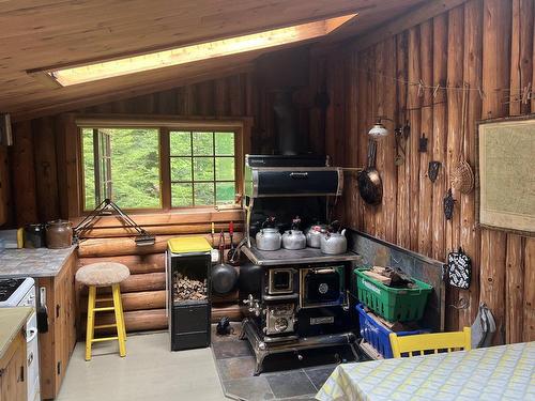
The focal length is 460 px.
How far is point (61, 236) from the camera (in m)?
3.762
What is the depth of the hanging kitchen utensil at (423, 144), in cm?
310.4
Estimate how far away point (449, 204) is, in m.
2.848
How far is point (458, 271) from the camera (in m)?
2.741
